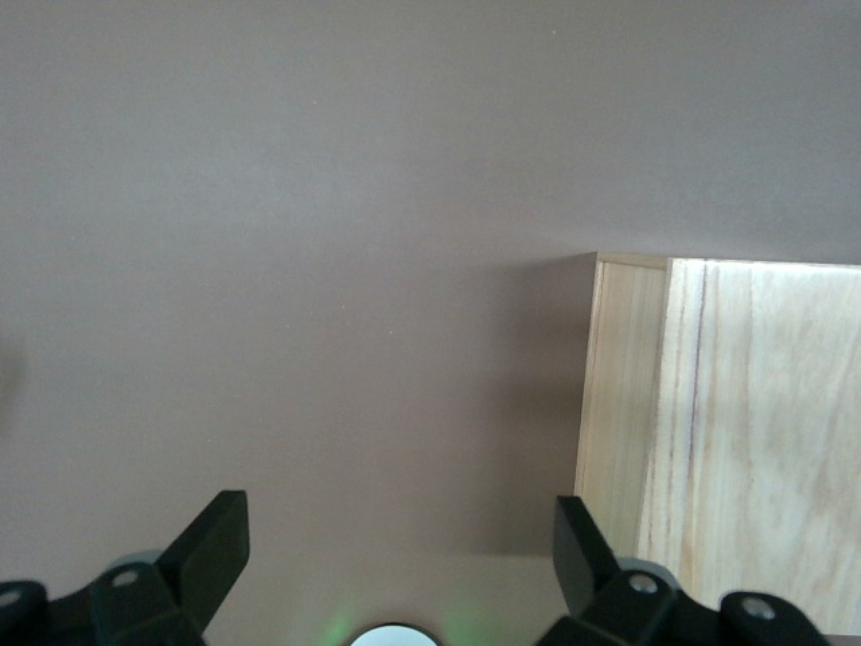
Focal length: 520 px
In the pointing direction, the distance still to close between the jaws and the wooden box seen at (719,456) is 29 cm.
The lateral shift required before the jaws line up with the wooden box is 26 cm right.
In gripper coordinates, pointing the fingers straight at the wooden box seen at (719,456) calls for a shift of 26 cm right and 8 cm down.
